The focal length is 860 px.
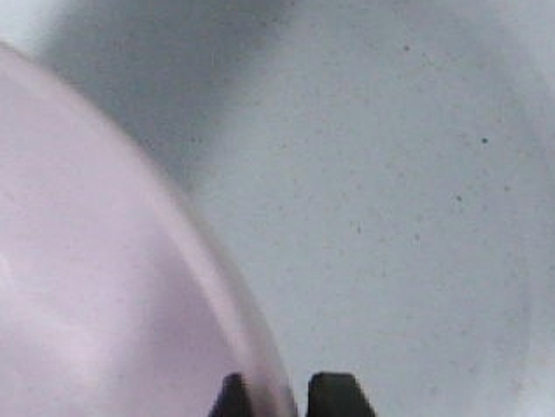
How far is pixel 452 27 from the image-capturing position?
182 millimetres

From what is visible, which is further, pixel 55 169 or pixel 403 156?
pixel 403 156

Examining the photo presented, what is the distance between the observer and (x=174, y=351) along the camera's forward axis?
137mm

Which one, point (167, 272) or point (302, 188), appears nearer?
point (167, 272)

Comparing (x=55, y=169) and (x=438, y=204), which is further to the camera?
(x=438, y=204)

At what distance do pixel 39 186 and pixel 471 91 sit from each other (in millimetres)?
92

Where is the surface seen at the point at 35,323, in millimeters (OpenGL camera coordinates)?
(-41, -19, -147)

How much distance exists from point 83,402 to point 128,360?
0.46 inches

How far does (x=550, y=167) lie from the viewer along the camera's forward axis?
0.578 feet

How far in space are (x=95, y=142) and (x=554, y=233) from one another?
0.099 metres

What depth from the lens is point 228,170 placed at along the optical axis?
187mm

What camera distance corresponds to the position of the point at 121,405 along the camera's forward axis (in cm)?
14.3

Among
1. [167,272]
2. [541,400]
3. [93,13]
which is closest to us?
[167,272]

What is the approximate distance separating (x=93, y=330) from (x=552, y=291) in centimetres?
9.2

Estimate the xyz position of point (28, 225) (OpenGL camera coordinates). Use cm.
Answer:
(-4.1, -0.3, -14.3)

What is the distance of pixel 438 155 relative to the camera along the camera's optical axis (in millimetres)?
185

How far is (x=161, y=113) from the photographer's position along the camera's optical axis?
0.625 ft

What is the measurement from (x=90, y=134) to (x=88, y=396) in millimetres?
49

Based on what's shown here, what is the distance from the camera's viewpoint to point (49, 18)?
0.649 ft

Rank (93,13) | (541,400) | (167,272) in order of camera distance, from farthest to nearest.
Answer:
(93,13) > (541,400) > (167,272)

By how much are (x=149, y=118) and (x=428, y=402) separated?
86 mm

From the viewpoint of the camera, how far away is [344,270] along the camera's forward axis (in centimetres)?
18.5

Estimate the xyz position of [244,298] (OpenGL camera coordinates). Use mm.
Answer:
(-4, -11, -106)
